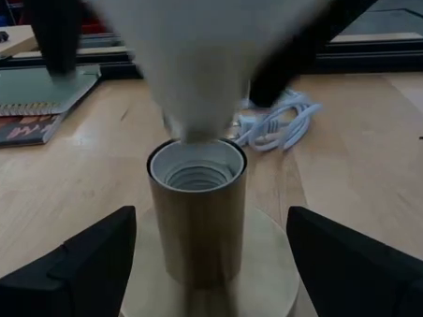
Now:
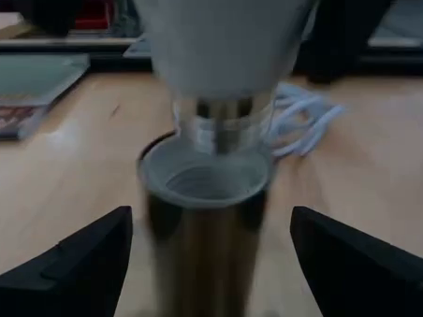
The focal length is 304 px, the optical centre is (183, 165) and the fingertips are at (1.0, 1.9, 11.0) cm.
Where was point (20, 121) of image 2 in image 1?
[43, 127]
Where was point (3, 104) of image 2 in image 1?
[28, 113]
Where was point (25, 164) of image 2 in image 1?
[50, 164]
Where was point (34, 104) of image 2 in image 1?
[54, 112]
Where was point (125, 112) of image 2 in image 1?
[134, 115]
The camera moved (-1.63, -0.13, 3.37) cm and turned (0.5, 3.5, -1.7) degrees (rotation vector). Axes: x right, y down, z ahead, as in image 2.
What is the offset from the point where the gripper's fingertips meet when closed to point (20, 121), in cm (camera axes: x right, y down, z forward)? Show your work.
In image 1: (43, 127)
Lens distortion: small
Without the rotation = (43, 127) rotated by (-0.5, -3.5, 1.7) degrees = (21, 124)
Disparity in y = 124 - 121 = 3 px, too small to triangulate
Depth by eye ≈ 26.7 cm
Right of the camera = (x - centre x) · depth / focal length = (20 - 183) · 26.7 / 304 = -14.3 cm
Down from the camera = (y - centre y) · depth / focal length = (121 - 165) · 26.7 / 304 = -3.9 cm
From the fingertips = (right, down, depth) - fingertips = (-14.3, -3.9, 26.7) - (1.0, 1.9, 11.0) = (-15.3, -5.8, 15.7) cm
Is that point where the fingertips would close? no
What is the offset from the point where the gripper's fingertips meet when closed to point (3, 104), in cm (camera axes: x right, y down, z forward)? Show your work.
In image 1: (28, 113)
Lens distortion: small
Without the rotation = (28, 113) rotated by (-0.5, -3.5, 1.7) degrees = (6, 109)
Disparity in y = 109 - 104 = 5 px, too small to triangulate
Depth by eye ≈ 28.7 cm
Right of the camera ≈ -17.2 cm
Down from the camera ≈ -5.8 cm
From the fingertips = (right, down, depth) - fingertips = (-17.2, -5.8, 28.7) - (1.0, 1.9, 11.0) = (-18.2, -7.7, 17.7) cm
Is that point where the fingertips would close? no
